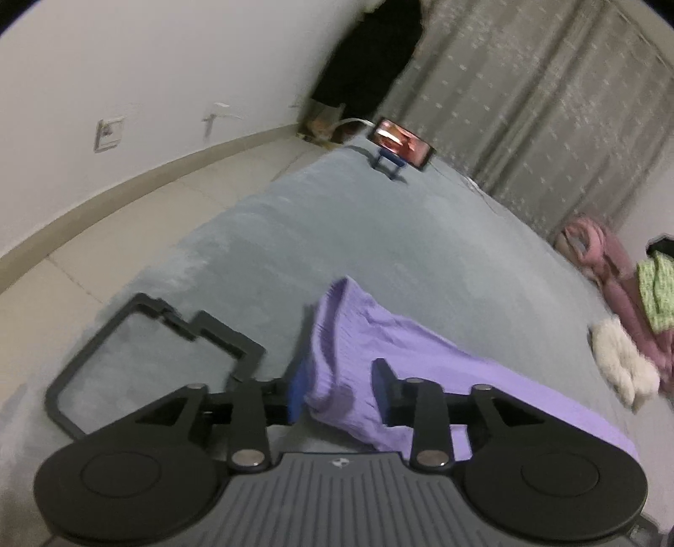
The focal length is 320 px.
The real-world distance between pixel (180, 469) and pixel (579, 309) is approximately 107 centimeters.
In camera coordinates, pixel (463, 154) has a depth of 204 centimeters.
Of pixel (579, 309) and pixel (457, 40), nearest the camera position is pixel (579, 309).
